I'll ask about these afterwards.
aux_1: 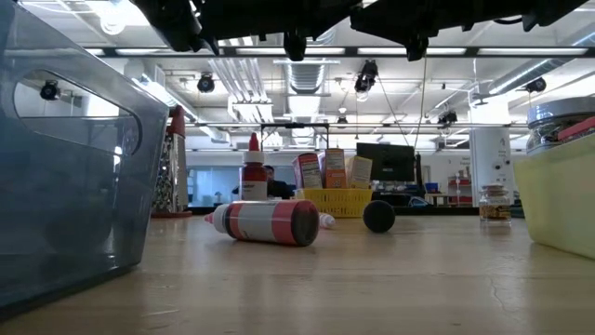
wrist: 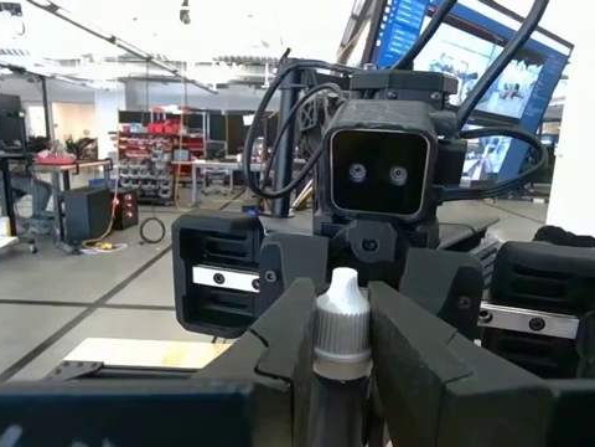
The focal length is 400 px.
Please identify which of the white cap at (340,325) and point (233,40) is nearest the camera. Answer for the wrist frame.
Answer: The white cap at (340,325)
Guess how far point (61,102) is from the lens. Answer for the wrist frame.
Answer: 5.23 m
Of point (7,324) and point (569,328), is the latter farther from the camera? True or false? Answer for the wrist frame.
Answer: False
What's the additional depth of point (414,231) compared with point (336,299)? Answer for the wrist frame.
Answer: 0.09 m
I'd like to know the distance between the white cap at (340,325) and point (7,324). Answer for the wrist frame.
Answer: 3.05 m
